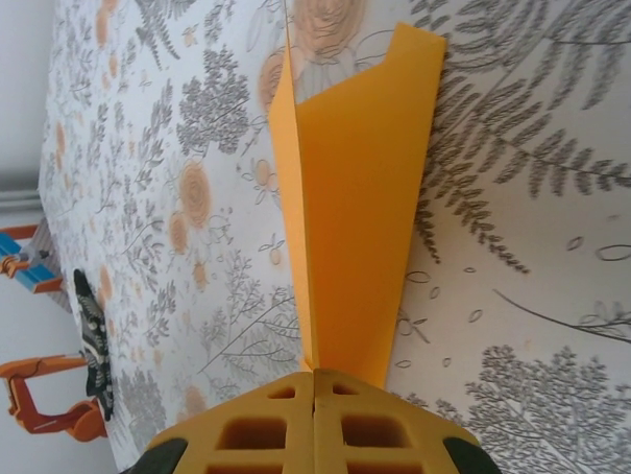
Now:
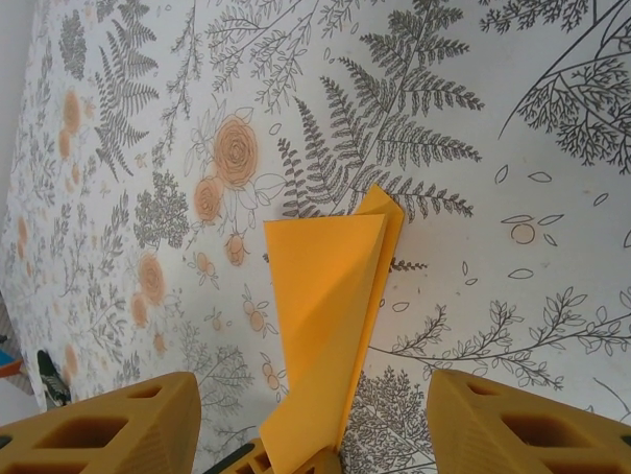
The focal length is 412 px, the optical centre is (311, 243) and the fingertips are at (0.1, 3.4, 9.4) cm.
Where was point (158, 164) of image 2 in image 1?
[212, 38]
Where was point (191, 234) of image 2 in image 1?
[250, 134]
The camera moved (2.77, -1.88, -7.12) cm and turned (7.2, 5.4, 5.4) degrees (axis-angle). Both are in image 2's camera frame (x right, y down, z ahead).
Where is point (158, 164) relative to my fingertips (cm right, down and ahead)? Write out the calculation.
Match in image 1: (212, 38)
Lens distortion: small
Corrected for the turn = (212, 38) rotated by (-7.2, -5.4, -5.4) degrees = (160, 106)
Disparity in y = 106 − 164 = -58 px
Pixels from centre = 106 − 243 = -137 px
Depth = (focal length × move down − pixels from centre × move ahead) / disparity = (412 × (-1.88) − (-137) × (-7.12)) / (-58) = (-774.56 − 975.44) / (-58) = -1750 / (-58) = 30.2 cm
Right of the camera = (x − centre x) × depth / focal length = (158 − 311) × 30.2 / 412 = -11.2 cm
Down from the camera = (y − centre y) × depth / focal length = (164 − 243) × 30.2 / 412 = -5.8 cm
Offset = (right, down, depth) − fingertips = (-11.2, -5.8, 30.2) − (0.1, 3.4, 9.4) = (-11.3, -9.2, 20.8) cm
Would the fingertips close on that exact spot? no
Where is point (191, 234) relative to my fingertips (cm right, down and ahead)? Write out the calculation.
Match in image 1: (250, 134)
Lens distortion: small
Corrected for the turn = (250, 134) rotated by (-7.2, -5.4, -5.4) degrees = (204, 194)
Disparity in y = 194 − 234 = -40 px
Pixels from centre = 194 − 243 = -49 px
Depth = (focal length × move down − pixels from centre × move ahead) / disparity = (412 × (-1.88) − (-49) × (-7.12)) / (-40) = (-774.56 − 348.88) / (-40) = -1123.44 / (-40) = 28.1 cm
Right of the camera = (x − centre x) × depth / focal length = (191 − 311) × 28.1 / 412 = -8.2 cm
Down from the camera = (y − centre y) × depth / focal length = (234 − 243) × 28.1 / 412 = -0.6 cm
Offset = (right, down, depth) − fingertips = (-8.2, -0.6, 28.1) − (0.1, 3.4, 9.4) = (-8.3, -4.0, 18.7) cm
Would the fingertips close on that exact spot? no
